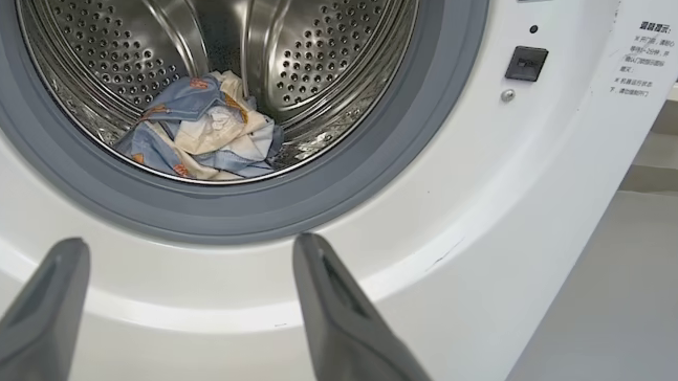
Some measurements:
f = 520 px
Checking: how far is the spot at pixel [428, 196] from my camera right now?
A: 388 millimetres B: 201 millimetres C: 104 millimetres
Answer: A
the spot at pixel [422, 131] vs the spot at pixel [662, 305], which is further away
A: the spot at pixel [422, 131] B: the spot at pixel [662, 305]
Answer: B
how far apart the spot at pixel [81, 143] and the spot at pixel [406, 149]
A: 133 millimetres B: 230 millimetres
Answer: B
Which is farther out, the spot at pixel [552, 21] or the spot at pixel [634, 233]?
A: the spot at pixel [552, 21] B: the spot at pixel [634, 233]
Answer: B
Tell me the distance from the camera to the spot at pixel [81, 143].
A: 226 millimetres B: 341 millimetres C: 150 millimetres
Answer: B
